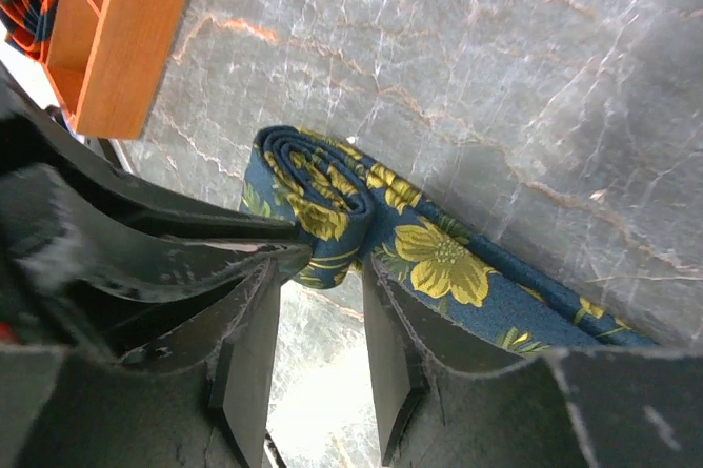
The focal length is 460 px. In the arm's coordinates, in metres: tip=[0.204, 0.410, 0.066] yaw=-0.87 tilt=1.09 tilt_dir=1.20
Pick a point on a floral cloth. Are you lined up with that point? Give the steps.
Floral cloth: pixel (319, 184)
Where the gripper would land if lowered straight down: (320, 268)
Offset right in the picture ≈ -0.030 m
Offset up in the picture ≈ 0.032 m
Picture right, in the arm's axes = (cos(yaw), sin(yaw)) = (cos(-0.87), sin(-0.87)) = (0.645, -0.764)
Picture up, in the arm's axes = (-sin(yaw), cos(yaw)) = (0.764, 0.645)
Move = offset right · picture right + offset up · picture up = -0.030 · (0.645, -0.764) + 0.032 · (0.764, 0.645) = (0.005, 0.044) m
New position = tip + move = (0.204, 0.410) + (0.005, 0.044) = (0.209, 0.454) m
Distance to move = √(0.005² + 0.044²) = 0.044 m
Lined up (within 0.02 m)? 0.044 ≥ 0.02, so no
